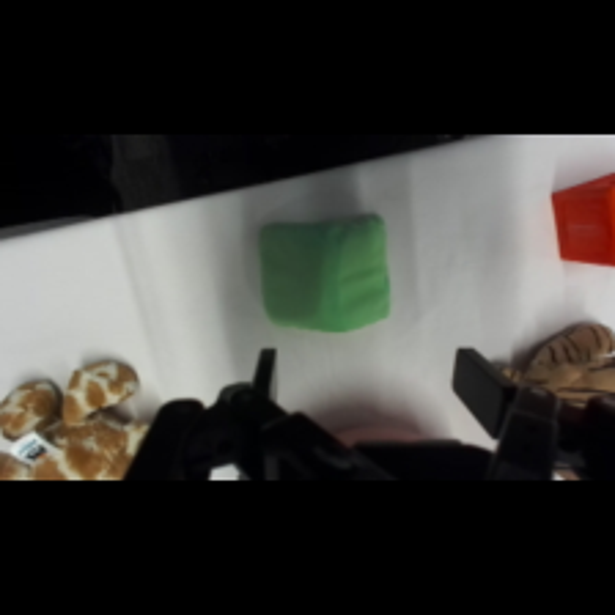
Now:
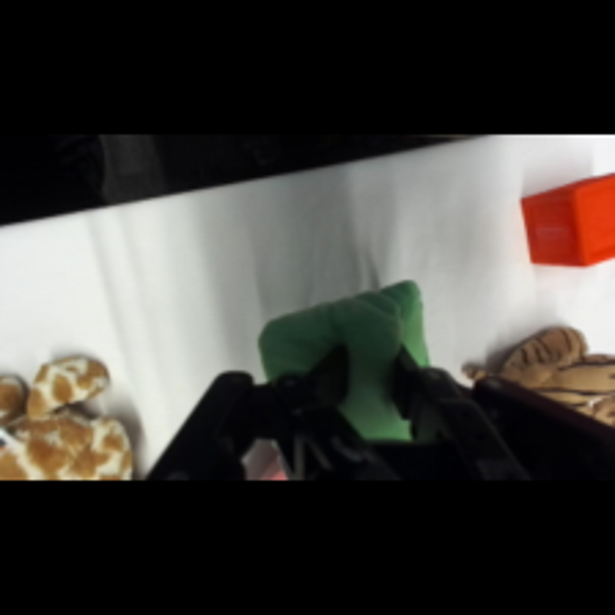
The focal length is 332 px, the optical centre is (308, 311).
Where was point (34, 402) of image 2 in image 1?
[69, 408]
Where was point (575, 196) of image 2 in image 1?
[610, 193]
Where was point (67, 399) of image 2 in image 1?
[100, 404]
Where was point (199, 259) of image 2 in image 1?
[221, 264]
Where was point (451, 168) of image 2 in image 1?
[479, 163]
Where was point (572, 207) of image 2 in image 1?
[607, 204]
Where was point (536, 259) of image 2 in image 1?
[566, 256]
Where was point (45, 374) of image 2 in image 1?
[78, 380]
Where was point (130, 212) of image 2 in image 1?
[152, 219]
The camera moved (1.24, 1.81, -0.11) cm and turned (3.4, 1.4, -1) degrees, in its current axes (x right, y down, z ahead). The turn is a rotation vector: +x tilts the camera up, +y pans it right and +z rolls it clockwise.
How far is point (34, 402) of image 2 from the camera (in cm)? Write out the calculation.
In image 1: (69, 408)
Lens distortion: small
Corrected for the turn = (69, 408) rotated by (-3.4, -1.4, 1) degrees = (50, 427)
Shift in y = 427 - 402 = 25 px
Pixels from centre = 427 - 311 = 116 px
Depth = (focal length × move down - pixels from centre × move ahead) / shift = (332 × 1.81 - 116 × (-0.11)) / 25 = (600.92 - (-12.76)) / 25 = 613.68 / 25 = 24.5 cm
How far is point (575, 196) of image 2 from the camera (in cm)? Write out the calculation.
In image 1: (610, 193)
Lens distortion: small
Corrected for the turn = (610, 193) rotated by (-3.4, -1.4, 1) degrees = (592, 222)
Shift in y = 222 - 196 = 26 px
Pixels from centre = 222 - 311 = -89 px
Depth = (focal length × move down - pixels from centre × move ahead) / shift = (332 × 1.81 - (-89) × (-0.11)) / 26 = (600.92 - 9.79) / 26 = 591.13 / 26 = 22.7 cm
